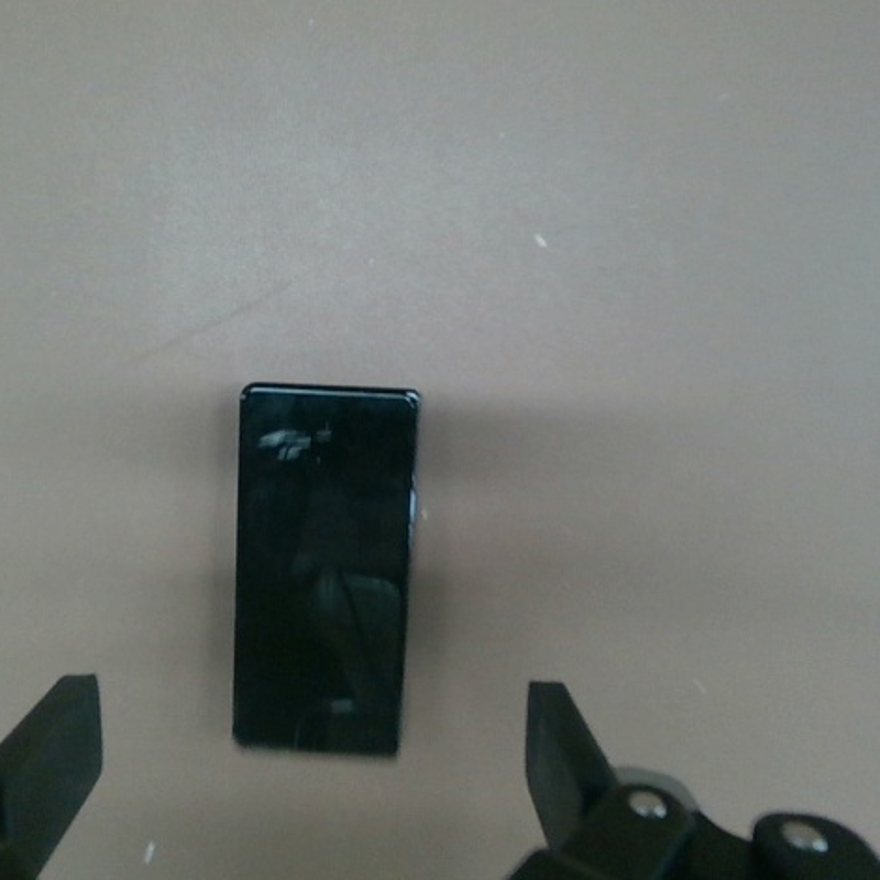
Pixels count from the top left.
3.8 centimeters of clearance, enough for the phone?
Nope.
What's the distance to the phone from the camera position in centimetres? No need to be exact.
29
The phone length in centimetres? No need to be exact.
15
